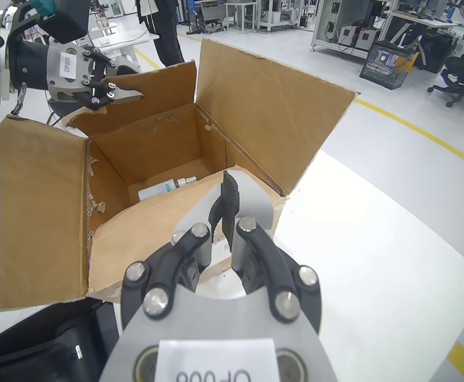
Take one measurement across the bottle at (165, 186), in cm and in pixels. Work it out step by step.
True size ≈ 12.9 cm
Edge pixels: (138, 196), (194, 176)
Size in pixels = sqrt((194 - 138)^2 + (196 - 176)^2) = 59 px
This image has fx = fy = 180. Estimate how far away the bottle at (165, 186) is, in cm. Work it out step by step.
Depth = focal length * true size / size in pixels = 180 * 12.9 / 59 = 39.4 cm
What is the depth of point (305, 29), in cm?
361.3
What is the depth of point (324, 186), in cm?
40.1
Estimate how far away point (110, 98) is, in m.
0.245
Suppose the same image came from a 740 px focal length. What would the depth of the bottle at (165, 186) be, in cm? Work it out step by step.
Depth = focal length * true size / size in pixels = 740 * 12.9 / 59 = 161.8 cm
